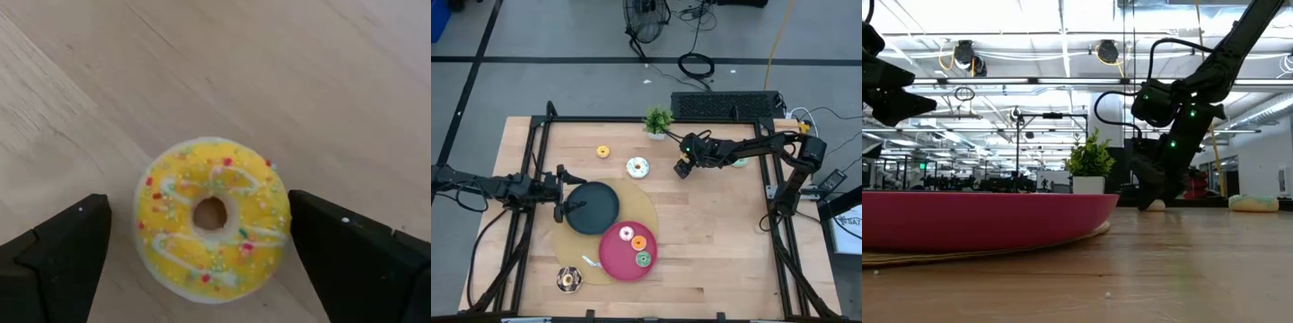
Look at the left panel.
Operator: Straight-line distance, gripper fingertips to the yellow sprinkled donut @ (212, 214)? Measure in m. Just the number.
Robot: 0.015
